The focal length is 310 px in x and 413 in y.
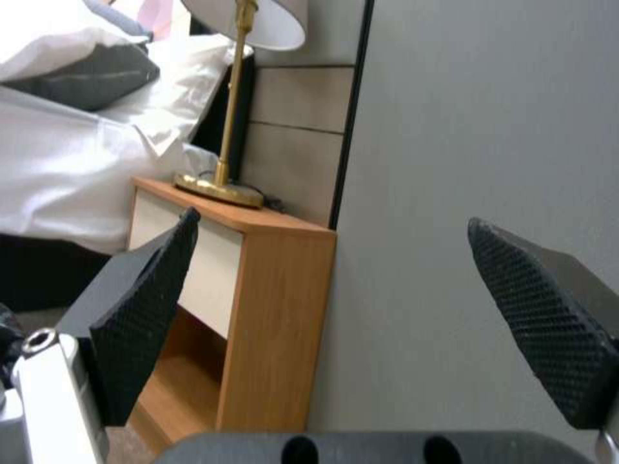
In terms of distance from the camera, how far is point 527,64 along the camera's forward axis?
54.9cm

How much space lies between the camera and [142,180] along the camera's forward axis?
2.266ft

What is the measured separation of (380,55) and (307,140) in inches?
9.32

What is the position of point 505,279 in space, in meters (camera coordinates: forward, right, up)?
(0.103, 0.065, -0.012)

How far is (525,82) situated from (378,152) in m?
0.285

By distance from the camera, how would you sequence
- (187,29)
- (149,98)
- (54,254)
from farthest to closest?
1. (187,29)
2. (149,98)
3. (54,254)

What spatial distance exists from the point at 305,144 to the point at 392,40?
0.282 m

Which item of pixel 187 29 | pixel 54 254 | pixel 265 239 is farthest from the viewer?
pixel 187 29

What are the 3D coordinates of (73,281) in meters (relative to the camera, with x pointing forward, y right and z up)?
(0.699, -0.530, -0.082)

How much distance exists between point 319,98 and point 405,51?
22.8cm

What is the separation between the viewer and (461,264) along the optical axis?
0.602 metres

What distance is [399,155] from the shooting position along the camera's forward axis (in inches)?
26.90

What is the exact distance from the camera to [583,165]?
500mm

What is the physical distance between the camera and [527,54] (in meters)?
0.549

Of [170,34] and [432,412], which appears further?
[170,34]

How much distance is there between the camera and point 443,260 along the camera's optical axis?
0.621m

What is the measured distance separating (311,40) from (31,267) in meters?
0.743

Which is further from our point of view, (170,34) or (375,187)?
(170,34)

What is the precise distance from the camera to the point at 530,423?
0.528 metres

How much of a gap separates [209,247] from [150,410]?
33.4 cm

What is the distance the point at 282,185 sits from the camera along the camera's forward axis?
88.1 centimetres

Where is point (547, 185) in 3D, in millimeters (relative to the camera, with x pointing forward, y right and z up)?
(528, 403, 60)
